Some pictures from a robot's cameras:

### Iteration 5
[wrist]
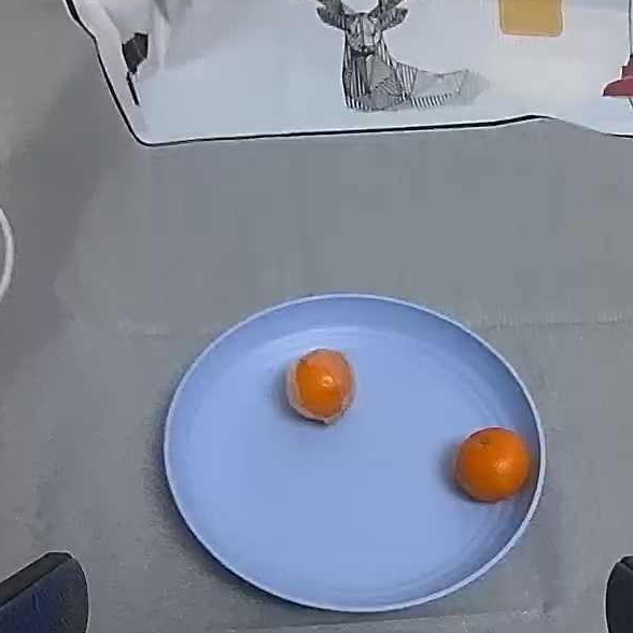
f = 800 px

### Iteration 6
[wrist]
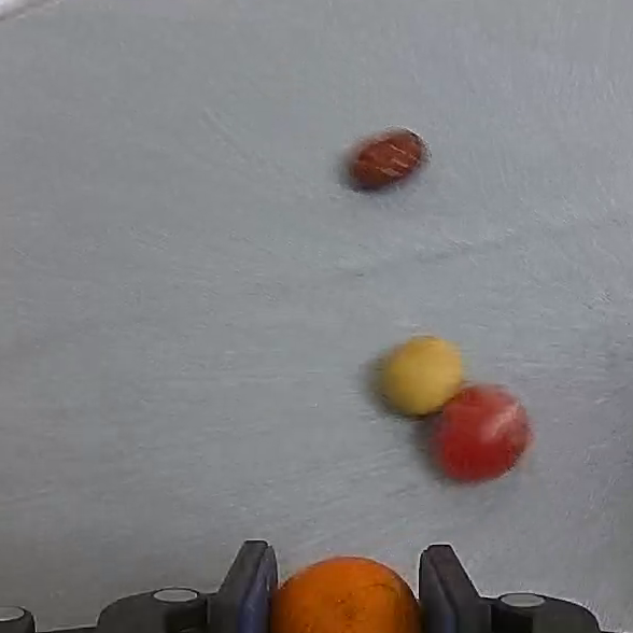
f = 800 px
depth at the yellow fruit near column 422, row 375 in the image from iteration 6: 26.8 centimetres
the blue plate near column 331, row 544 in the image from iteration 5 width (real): 20.0 centimetres
